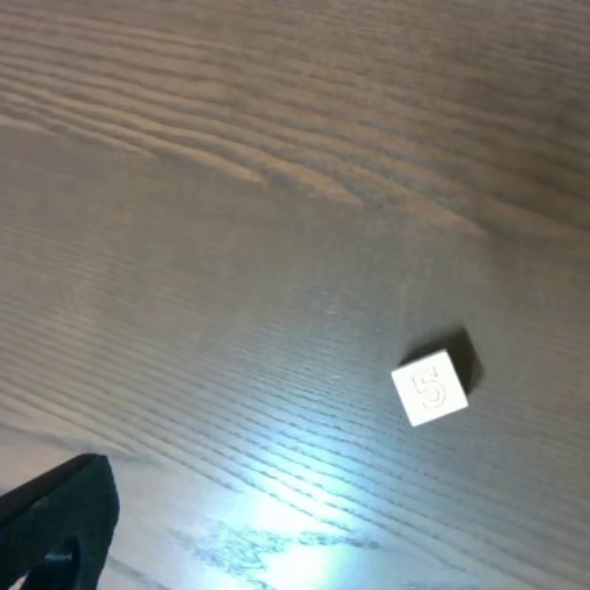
Distance from the fingertips to the block at pixel <428, 385>: seven inches.
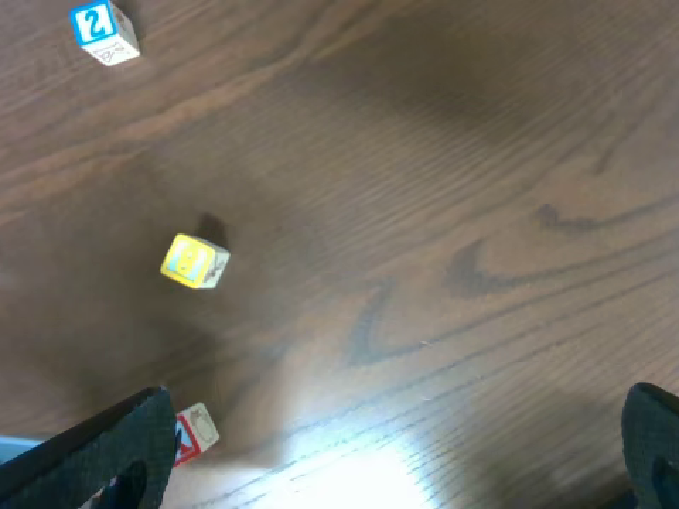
Distance from the fingertips to the block at pixel <102, 26>: fourteen inches.
